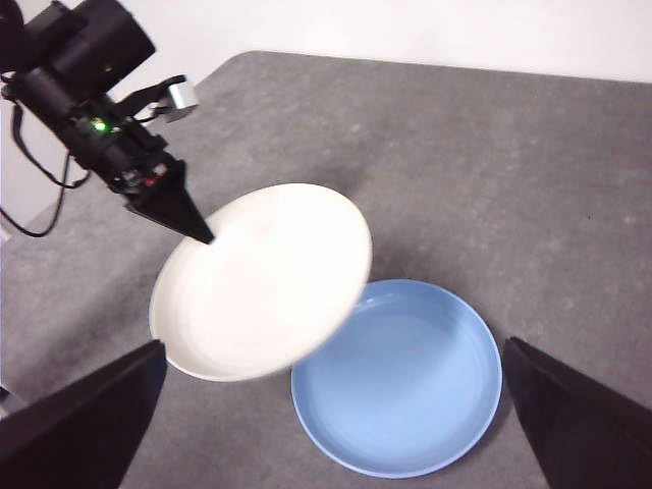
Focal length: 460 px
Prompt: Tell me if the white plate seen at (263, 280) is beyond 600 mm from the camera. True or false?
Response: false

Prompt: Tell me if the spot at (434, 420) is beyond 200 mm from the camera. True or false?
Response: true

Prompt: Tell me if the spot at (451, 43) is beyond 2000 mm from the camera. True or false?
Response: false

